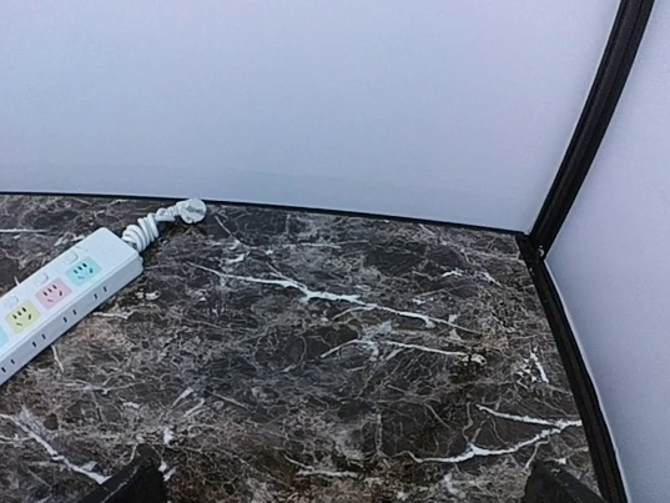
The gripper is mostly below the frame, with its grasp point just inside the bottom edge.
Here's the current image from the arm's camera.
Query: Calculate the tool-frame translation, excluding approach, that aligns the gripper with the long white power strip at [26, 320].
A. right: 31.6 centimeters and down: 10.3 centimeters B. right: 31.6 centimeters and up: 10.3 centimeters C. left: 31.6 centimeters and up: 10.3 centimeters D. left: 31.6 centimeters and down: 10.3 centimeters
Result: D
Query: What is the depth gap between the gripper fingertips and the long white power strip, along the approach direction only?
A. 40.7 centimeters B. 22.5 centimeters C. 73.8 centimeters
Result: B
